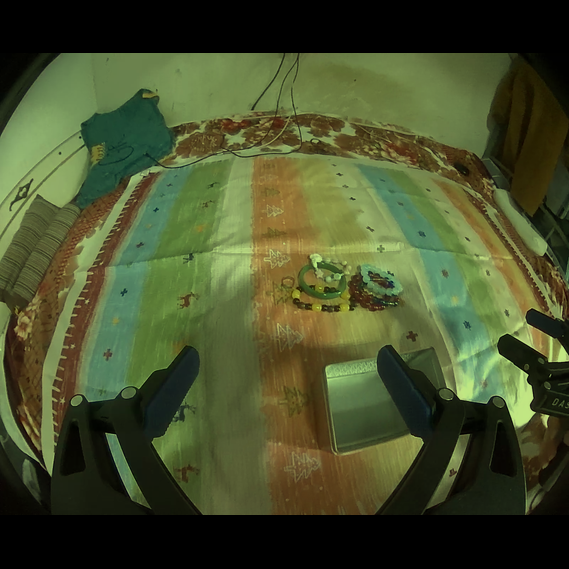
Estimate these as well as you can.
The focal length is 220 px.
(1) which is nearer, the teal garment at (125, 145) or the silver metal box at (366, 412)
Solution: The silver metal box
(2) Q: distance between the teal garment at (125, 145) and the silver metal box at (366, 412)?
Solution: 1.001 meters
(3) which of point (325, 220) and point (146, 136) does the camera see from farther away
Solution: Point (146, 136)
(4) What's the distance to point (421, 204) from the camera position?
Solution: 0.500 meters
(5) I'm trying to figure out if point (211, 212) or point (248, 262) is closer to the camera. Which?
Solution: Point (248, 262)
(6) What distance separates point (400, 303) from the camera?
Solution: 0.317 meters
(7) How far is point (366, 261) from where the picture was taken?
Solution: 0.361 meters
